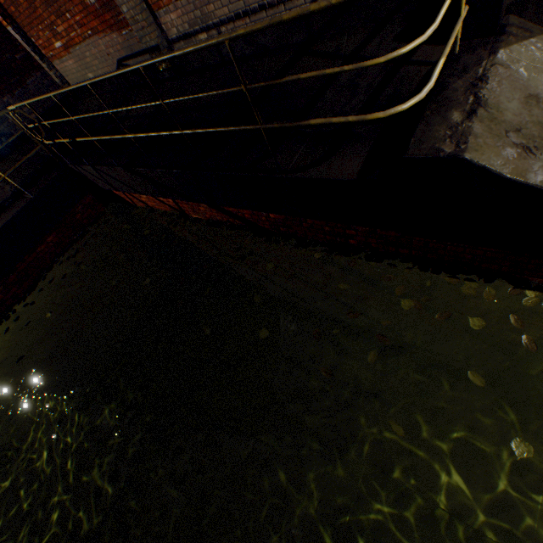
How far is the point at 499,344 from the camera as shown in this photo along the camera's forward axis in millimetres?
4000

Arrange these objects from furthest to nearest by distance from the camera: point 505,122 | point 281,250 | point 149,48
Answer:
point 149,48
point 281,250
point 505,122

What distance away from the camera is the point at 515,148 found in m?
2.04

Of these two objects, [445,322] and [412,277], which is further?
[445,322]

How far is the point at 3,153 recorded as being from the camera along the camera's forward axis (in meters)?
7.01

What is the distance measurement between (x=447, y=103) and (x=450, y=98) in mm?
61

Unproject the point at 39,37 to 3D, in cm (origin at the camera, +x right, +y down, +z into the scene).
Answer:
(-570, -574, 667)

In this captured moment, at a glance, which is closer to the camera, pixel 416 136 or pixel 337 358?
pixel 416 136

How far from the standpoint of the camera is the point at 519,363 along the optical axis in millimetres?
4551

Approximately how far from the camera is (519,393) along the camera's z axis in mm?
4590

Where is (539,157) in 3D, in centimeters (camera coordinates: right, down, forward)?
(197, -84, 200)

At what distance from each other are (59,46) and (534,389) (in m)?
12.2

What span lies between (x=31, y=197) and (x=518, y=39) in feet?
27.7

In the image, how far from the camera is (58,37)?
636 cm

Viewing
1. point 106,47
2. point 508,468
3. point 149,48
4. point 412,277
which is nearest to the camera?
point 412,277

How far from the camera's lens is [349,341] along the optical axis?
20.7 feet

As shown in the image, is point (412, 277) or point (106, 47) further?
point (106, 47)

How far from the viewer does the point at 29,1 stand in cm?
585

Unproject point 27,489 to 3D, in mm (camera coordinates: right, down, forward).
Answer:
(-7093, 6328, 7895)

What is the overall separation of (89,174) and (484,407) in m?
9.35

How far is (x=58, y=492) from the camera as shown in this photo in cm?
749

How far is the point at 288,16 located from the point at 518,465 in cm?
693

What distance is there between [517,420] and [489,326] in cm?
239
